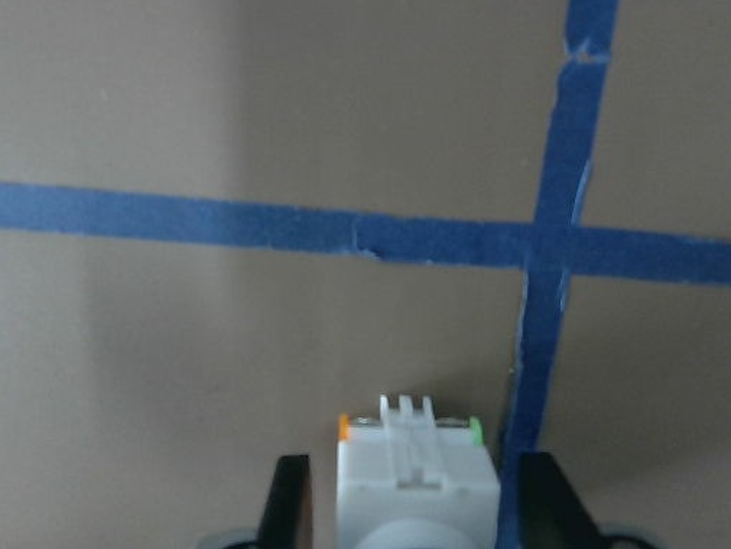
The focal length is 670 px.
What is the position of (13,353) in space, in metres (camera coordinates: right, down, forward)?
(-0.077, 0.017, 0.148)

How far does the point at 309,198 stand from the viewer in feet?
0.457

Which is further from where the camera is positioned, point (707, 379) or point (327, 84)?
point (707, 379)

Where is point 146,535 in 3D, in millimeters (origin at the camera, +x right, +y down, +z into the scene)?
(-53, 63, 163)

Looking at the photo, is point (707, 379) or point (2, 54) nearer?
point (2, 54)

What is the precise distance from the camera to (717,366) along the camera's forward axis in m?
0.155

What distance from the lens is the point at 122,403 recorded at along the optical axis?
152 mm

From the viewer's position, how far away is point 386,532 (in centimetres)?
11.8

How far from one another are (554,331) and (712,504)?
6.4cm

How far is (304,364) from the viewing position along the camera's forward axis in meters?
0.151

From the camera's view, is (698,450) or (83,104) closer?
(83,104)

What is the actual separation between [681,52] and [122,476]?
15.4cm

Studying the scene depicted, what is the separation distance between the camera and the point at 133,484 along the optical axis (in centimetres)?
15.9

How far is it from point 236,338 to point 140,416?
0.029m

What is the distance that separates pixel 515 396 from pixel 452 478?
0.037 metres

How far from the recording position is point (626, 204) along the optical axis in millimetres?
142

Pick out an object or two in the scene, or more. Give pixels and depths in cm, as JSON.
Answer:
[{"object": "button", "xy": [415, 490], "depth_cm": 12.2}]

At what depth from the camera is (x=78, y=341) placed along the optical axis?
0.483 ft
